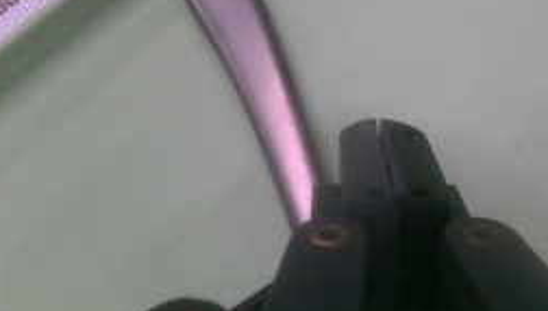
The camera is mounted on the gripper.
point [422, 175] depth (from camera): 8 centimeters
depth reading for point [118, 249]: 11 centimeters
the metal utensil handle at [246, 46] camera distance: 12 centimeters
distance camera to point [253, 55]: 12 centimeters
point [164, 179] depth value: 12 centimeters
